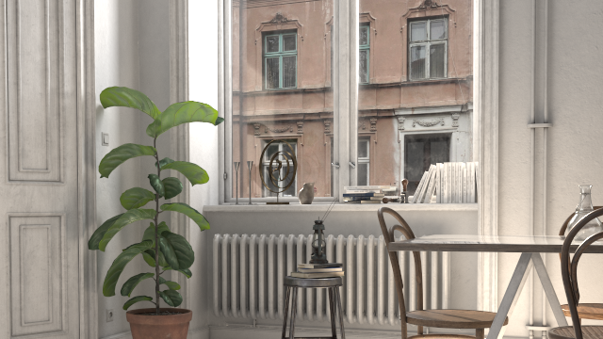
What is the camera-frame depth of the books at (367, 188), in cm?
526.1
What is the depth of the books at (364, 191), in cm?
525.1
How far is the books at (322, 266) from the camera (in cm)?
482.3
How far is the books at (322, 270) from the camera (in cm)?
482.3
